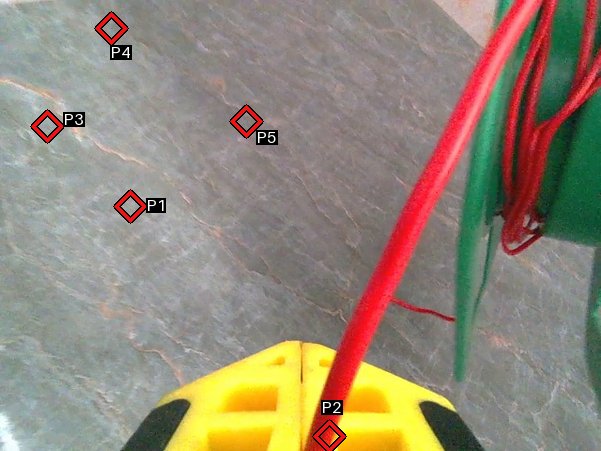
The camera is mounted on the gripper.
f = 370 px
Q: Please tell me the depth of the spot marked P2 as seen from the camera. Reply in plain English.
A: Around 54 mm.
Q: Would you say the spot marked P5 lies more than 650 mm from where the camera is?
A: No.
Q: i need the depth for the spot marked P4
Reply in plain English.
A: Maybe 398 mm.
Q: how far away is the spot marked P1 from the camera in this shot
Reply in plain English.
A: The camera is 306 mm from the spot marked P1.
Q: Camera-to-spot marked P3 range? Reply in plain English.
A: Its depth is about 322 mm.
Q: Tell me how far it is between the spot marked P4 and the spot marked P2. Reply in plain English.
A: Approximately 473 mm.
